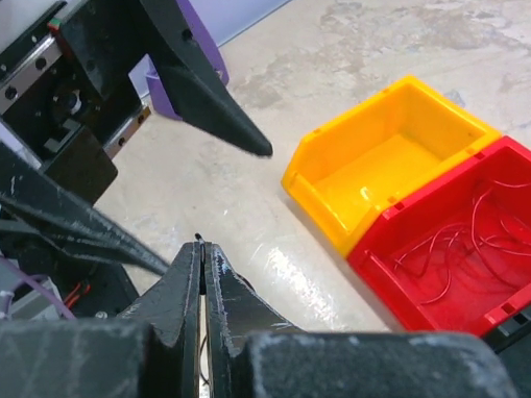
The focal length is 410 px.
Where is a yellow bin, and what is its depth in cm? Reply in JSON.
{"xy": [390, 145], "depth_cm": 49.3}
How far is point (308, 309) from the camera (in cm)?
41.7
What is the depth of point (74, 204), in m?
0.19
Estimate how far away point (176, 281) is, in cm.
10.3
